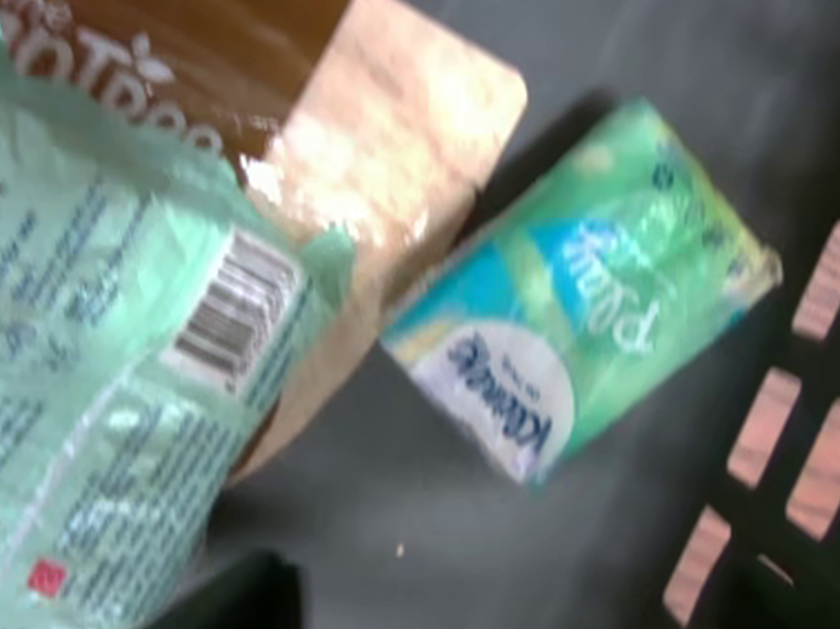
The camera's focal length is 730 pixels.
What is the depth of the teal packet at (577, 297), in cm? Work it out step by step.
Actual size ~ 4.6 cm
Endpoints: (507, 213), (652, 387)
Size in the image = sqrt((652 - 507)**2 + (387 - 213)**2) = 226 px
Depth = focal length * actual size / size in the image = 730 * 4.6 / 226 = 14.9 cm
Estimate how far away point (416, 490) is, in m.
0.183
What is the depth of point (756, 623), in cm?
7.9
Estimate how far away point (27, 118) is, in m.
0.114
